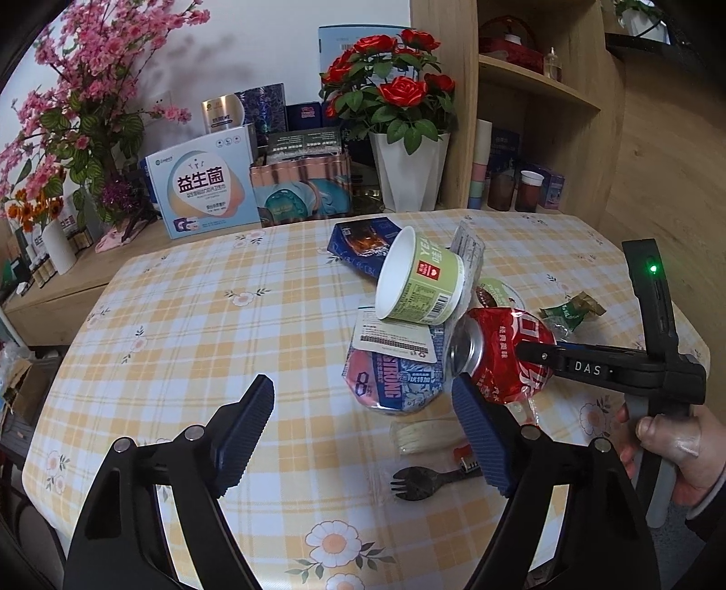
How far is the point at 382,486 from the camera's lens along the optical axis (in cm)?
18.0

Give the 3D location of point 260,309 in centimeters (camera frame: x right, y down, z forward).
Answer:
(-12.7, 1.0, 33.6)

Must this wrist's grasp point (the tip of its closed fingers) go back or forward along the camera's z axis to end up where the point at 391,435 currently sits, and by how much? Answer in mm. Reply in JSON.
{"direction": "forward", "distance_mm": 83}

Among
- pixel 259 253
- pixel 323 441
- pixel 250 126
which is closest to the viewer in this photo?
pixel 323 441

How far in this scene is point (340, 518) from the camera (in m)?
0.160

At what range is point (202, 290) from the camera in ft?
1.220

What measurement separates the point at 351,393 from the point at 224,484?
0.190 meters

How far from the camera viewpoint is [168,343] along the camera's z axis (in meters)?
0.292

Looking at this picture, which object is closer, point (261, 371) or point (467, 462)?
point (467, 462)

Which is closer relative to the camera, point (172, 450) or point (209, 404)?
point (172, 450)

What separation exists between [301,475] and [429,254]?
0.673 ft

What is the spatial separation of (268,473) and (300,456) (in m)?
0.031

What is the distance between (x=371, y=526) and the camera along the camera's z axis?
0.155 m

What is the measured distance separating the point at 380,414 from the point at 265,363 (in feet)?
0.422

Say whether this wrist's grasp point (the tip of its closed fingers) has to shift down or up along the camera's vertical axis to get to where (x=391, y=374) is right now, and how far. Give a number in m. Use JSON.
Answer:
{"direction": "down", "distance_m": 0.028}

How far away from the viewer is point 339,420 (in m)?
0.225

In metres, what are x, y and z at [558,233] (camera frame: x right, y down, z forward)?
(0.451, -0.157, 0.507)

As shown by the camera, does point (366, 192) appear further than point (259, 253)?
Yes

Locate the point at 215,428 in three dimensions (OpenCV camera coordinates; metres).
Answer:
(-0.046, 0.040, 0.073)

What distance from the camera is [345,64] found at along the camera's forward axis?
39.5 cm

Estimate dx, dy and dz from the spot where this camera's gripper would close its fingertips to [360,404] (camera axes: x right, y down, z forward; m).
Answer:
(-0.001, 0.056, 0.107)

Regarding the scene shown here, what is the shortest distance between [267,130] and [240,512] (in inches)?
28.88

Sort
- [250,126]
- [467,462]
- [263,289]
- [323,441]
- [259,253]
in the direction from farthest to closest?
1. [250,126]
2. [259,253]
3. [263,289]
4. [323,441]
5. [467,462]

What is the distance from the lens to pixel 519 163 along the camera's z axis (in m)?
0.747

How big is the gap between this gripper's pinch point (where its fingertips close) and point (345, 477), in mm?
116

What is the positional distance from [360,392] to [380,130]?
48.6cm

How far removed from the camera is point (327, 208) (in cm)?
53.9
